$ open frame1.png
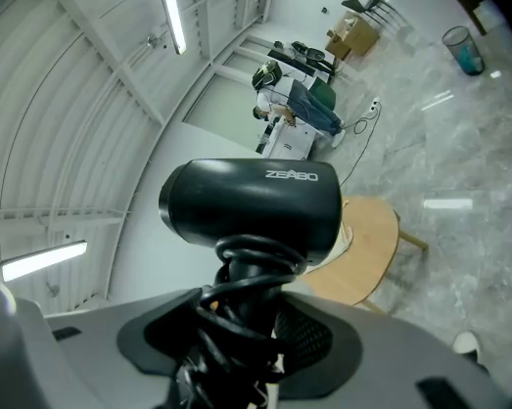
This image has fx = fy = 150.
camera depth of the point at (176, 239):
2.30 meters
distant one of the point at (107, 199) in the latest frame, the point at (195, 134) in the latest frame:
the point at (195, 134) in the latest frame
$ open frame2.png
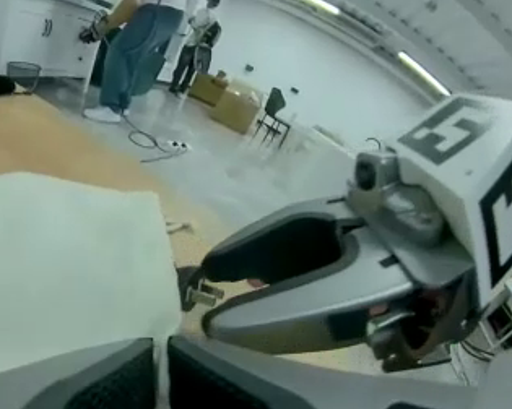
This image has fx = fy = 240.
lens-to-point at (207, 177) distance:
1.60 meters
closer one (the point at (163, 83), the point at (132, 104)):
the point at (132, 104)
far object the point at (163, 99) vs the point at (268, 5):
the point at (268, 5)
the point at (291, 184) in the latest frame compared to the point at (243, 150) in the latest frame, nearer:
the point at (291, 184) in the latest frame
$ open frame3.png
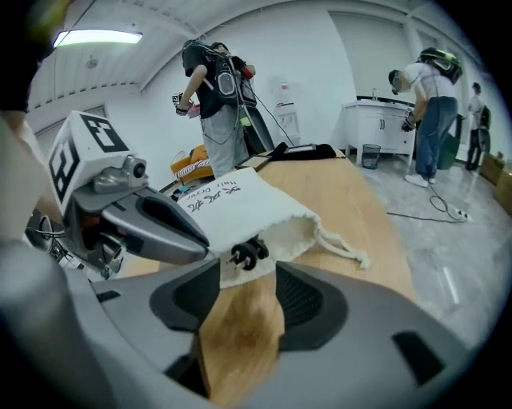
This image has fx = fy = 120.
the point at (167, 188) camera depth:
2.48 meters
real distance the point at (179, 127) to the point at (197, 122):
0.48 meters
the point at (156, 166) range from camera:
2.35 meters
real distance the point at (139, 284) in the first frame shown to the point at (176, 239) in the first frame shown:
1.25 meters
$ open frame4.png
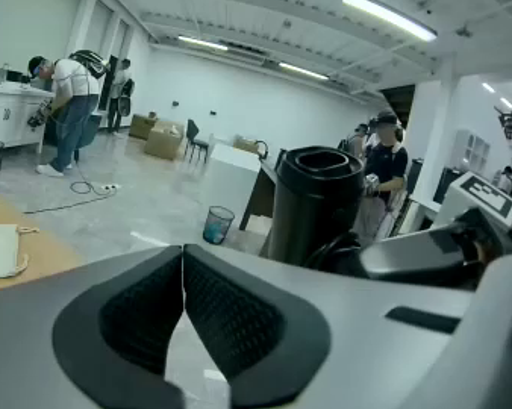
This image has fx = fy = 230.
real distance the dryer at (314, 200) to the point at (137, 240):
1.68 meters
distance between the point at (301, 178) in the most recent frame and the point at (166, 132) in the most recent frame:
3.99 meters
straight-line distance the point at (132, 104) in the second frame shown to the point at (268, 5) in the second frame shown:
4.00 meters
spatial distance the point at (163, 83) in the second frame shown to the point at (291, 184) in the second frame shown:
2.95 meters
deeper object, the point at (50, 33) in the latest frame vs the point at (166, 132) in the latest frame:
the point at (166, 132) in the latest frame
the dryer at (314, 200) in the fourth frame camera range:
0.19 meters
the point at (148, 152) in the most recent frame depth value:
3.67 meters
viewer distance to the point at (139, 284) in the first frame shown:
2.08 meters
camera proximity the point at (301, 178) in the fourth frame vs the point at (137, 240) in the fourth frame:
the point at (301, 178) in the fourth frame
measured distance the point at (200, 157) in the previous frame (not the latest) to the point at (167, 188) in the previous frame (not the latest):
1.21 meters
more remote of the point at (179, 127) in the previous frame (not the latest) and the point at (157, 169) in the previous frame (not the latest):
the point at (157, 169) in the previous frame (not the latest)
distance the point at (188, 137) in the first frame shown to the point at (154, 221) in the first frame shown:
1.66 meters
